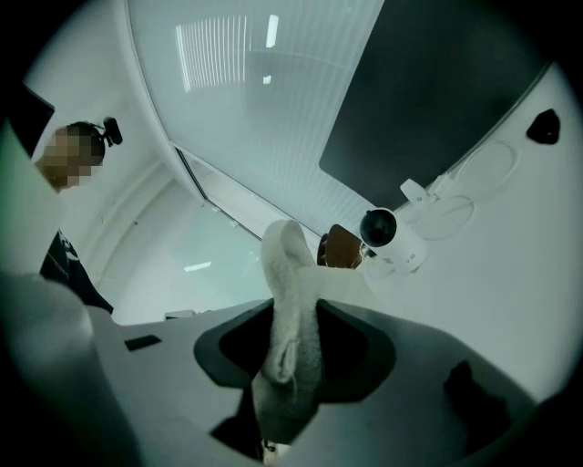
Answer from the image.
the cloth @ (291, 309) or the spot at (175, 272) farther away = The spot at (175, 272).
depth offset the spot at (224, 259) relative to the spot at (260, 189) = 89 centimetres.
the spot at (187, 259) to the spot at (309, 115) depth separation = 126 centimetres.
deeper of the spot at (414, 304) and the spot at (414, 277) = The spot at (414, 277).
